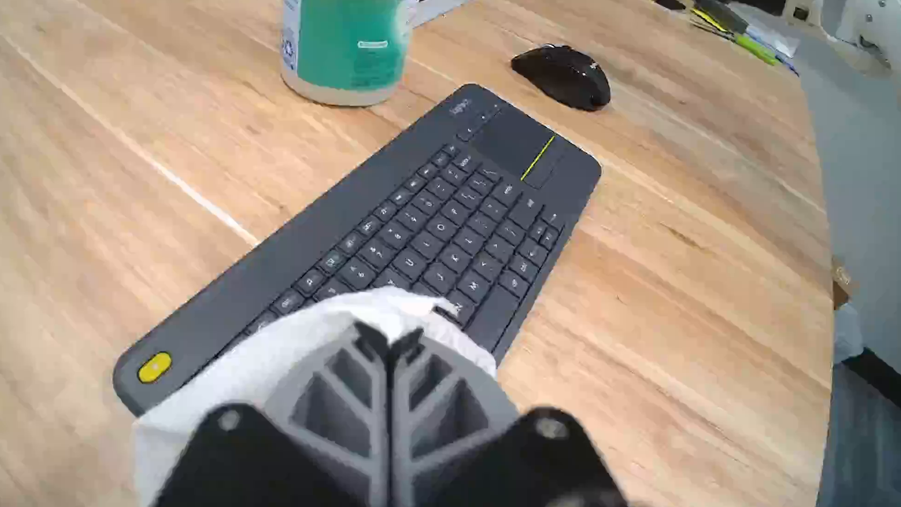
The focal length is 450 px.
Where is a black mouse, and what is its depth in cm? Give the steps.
Location: (560, 72)
Opposite edges: (522, 53), (610, 97)
Apparent size = sqrt((610 - 522)**2 + (97 - 53)**2) = 98 px
True size ~ 10.0 cm
Depth = focal length * true size / apparent size = 450 * 10.0 / 98 = 45.9 cm
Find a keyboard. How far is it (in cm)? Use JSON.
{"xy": [465, 209], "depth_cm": 29.4}
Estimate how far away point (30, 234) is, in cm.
23.7
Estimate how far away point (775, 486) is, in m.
0.213
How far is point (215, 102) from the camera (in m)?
0.345
